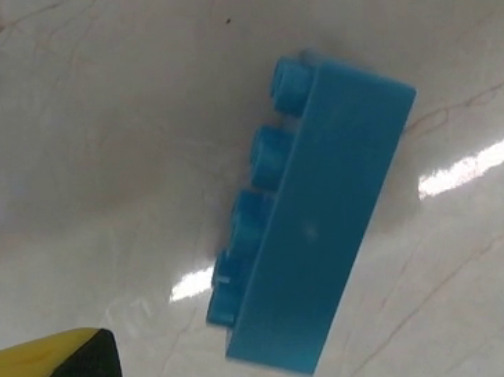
> please estimate depth for the blue lego near x=321, y=167
Approximately 10.1 centimetres.
> Give an estimate of the overall length of the blue lego near x=321, y=167.
6.2 centimetres end to end.
